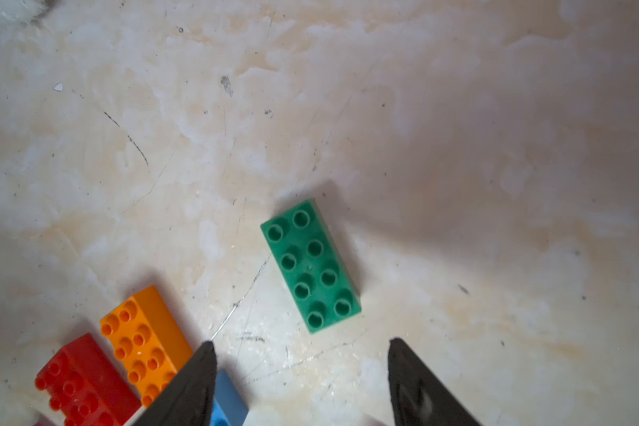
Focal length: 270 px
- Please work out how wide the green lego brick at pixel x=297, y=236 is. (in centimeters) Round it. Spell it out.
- Three centimetres
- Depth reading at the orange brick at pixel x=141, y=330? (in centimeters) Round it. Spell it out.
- Seventeen centimetres
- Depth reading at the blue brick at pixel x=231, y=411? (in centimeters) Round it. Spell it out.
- Seventeen centimetres
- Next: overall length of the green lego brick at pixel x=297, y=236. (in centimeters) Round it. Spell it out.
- Six centimetres
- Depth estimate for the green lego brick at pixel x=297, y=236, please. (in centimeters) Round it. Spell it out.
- Fifteen centimetres
